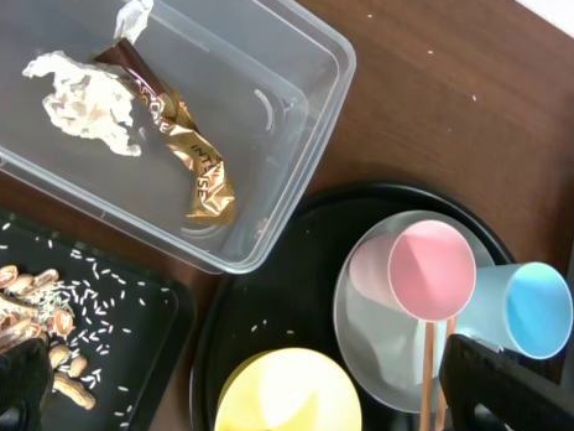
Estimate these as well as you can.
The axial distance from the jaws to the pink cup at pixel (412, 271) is 20cm.
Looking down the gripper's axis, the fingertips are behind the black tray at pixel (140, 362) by 17cm.
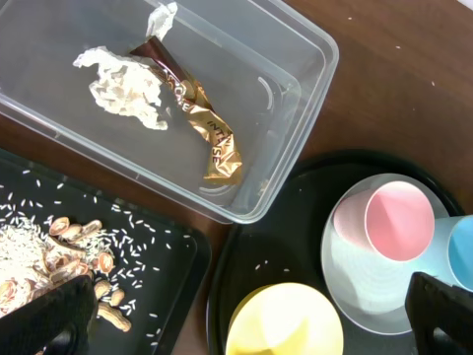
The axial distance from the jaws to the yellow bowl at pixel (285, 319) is 18cm.
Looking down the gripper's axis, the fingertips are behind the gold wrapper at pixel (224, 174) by 23cm.
